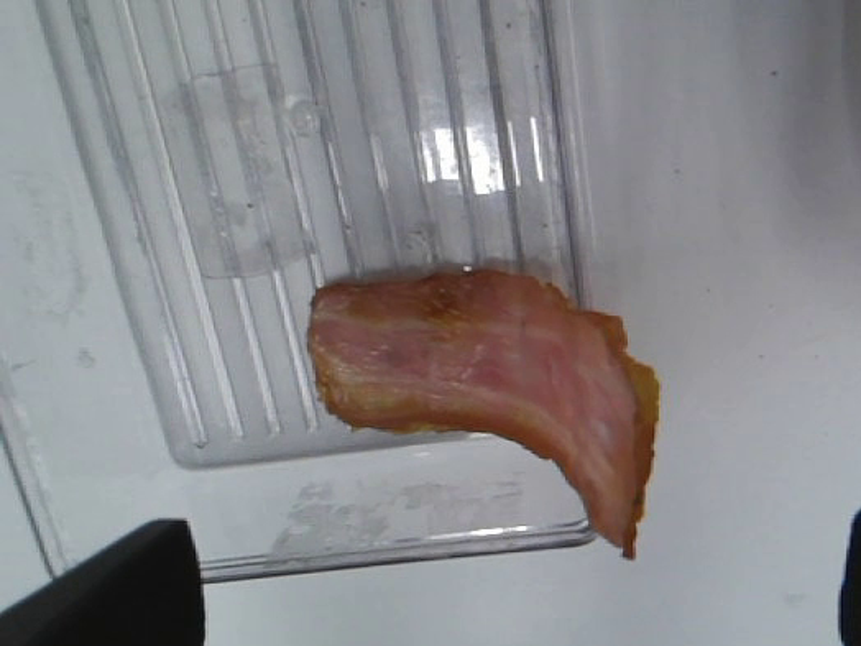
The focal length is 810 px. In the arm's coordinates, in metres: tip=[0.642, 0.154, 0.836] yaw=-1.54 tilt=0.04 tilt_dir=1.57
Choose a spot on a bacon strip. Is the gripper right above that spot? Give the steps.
Bacon strip: pixel (493, 387)
Where the gripper would land: (530, 355)
Offset right in the image ≈ -0.010 m
Offset up in the image ≈ -0.012 m
Image right, in the arm's axes = (cos(yaw), sin(yaw)) = (cos(-1.54), sin(-1.54)) = (0.031, -1.000)
Image up, in the arm's axes = (-sin(yaw), cos(yaw)) = (1.000, 0.031)
Move = offset right × image right + offset up × image up = -0.010 × (0.031, -1.000) + (-0.012) × (1.000, 0.031) = (-0.012, 0.010) m
New position = tip + move = (0.642, 0.154) + (-0.012, 0.010) = (0.630, 0.164) m
Distance to move = √((-0.012)² + 0.010²) = 0.016 m
Lined up (within 0.02 m)? 0.016 < 0.02, so yes
